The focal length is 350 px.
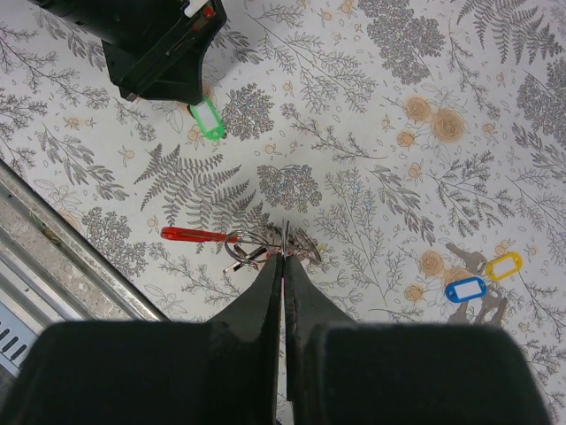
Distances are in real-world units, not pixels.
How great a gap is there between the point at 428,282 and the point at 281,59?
0.973 ft

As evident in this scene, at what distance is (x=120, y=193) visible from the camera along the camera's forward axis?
351 millimetres

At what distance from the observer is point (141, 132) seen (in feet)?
1.169

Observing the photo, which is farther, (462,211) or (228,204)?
(462,211)

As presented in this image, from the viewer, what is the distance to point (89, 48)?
13.93 inches

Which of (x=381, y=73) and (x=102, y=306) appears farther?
(x=381, y=73)

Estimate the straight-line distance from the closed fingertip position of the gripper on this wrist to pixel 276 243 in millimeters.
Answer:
220

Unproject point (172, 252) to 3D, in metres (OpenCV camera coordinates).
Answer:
(-0.116, 0.037, 0.354)

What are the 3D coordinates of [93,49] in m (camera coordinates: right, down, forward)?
(-0.200, -0.173, 0.354)

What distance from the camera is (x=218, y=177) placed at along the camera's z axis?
0.364 m

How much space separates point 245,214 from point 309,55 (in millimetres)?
192

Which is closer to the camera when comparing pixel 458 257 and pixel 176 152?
pixel 176 152

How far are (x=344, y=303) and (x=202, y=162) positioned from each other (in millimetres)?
213

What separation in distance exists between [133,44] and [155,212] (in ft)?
0.546

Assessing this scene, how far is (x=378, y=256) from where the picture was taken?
38.2 centimetres

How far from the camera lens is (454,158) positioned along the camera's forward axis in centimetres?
40.1

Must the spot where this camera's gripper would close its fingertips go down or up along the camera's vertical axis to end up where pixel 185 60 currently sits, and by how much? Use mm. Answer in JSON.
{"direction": "up", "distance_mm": 145}

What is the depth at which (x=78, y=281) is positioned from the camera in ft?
1.118

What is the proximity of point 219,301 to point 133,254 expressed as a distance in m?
0.099

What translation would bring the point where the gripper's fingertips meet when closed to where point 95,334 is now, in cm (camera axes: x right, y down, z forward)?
(-1.8, -0.7, -11.5)

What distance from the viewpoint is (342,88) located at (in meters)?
0.387

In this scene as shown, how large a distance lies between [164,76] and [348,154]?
0.202 metres

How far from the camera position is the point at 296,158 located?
37.6cm

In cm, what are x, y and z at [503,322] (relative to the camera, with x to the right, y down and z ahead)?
(25.3, 12.3, 39.8)

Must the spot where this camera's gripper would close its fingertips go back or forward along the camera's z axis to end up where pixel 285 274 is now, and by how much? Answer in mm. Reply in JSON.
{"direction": "back", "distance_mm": 31}
